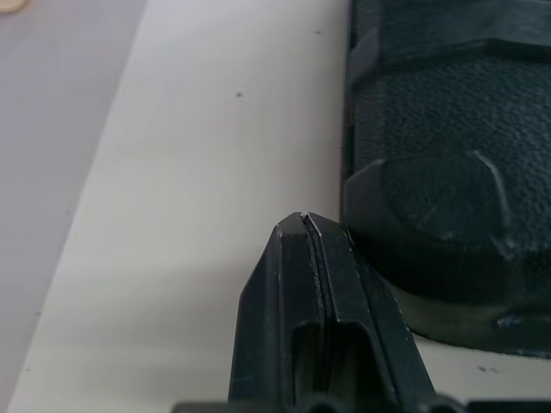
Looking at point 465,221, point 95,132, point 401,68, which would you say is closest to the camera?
point 465,221

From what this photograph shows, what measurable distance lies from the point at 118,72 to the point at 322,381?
20.5 cm

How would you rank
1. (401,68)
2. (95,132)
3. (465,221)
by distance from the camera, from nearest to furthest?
(465,221) < (401,68) < (95,132)

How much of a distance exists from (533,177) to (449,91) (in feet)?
0.085

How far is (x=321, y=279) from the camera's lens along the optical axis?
6.6cm

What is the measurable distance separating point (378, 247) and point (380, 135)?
0.027 metres

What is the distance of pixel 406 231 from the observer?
0.065m

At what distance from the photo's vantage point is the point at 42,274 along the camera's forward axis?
14.5 cm

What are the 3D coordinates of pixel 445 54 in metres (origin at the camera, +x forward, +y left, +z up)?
(0.081, -0.040, 0.036)

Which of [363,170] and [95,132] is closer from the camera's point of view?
[363,170]

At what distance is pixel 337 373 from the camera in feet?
0.208

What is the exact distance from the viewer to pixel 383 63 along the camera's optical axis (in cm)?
8.5

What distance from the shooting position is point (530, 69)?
7.4 cm

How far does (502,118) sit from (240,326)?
0.219ft

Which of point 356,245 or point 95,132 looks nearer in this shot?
point 356,245

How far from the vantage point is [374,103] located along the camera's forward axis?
0.280 ft

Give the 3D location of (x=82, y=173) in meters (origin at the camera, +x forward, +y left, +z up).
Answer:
(0.171, 0.096, 0.016)

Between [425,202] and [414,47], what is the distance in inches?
1.68

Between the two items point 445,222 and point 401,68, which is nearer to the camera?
point 445,222

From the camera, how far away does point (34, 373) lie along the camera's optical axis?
0.409 ft

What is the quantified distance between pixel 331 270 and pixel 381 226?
0.52 inches

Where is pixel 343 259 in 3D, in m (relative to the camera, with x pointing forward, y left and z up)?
(0.070, -0.014, -0.011)

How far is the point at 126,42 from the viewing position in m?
0.216
